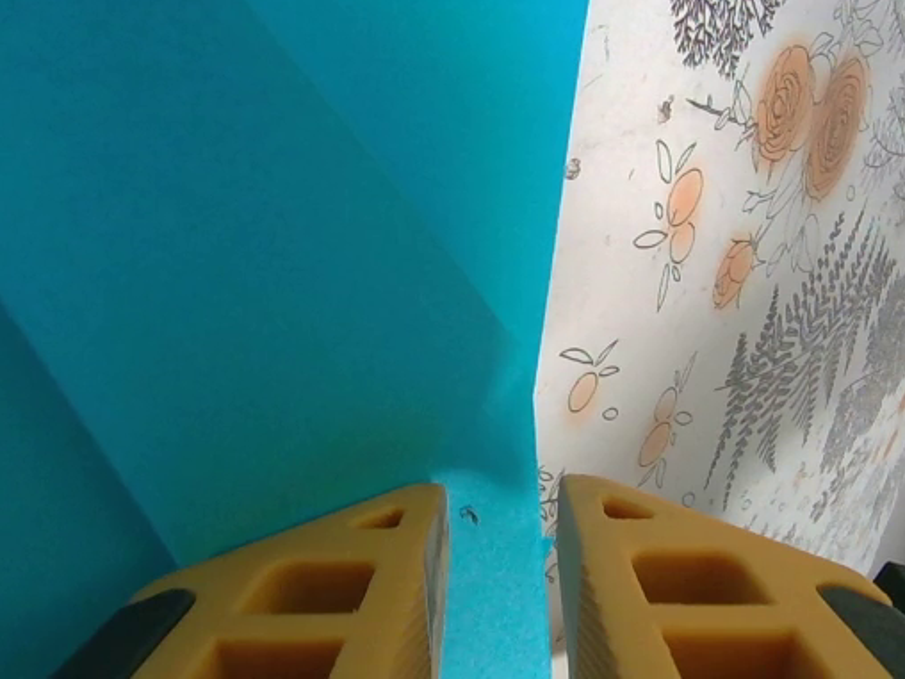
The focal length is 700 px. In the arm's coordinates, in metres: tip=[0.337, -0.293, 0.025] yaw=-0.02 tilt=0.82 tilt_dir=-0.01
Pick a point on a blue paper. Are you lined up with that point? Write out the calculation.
Blue paper: at (252, 72)
Spot straight below the gripper: (460, 484)
Gap right in the picture ≈ -0.018 m
Gap up in the picture ≈ 0.059 m
Picture right, in the arm's axes = (cos(yaw), sin(yaw)) = (cos(-0.02), sin(-0.02)) = (1.000, -0.020)
Picture up, in the arm's axes = (-sin(yaw), cos(yaw)) = (0.020, 1.000)
Move = gap right × picture right + gap up × picture up = -0.018 × (1.000, -0.020) + 0.059 × (0.020, 1.000) = (-0.017, 0.059) m
New position = tip + move = (0.337, -0.293) + (-0.017, 0.059) = (0.320, -0.234) m
Length of the move = √((-0.017)² + 0.059²) = 0.061 m
Lined up (within 0.02 m)? 0.061 ≥ 0.02, so no
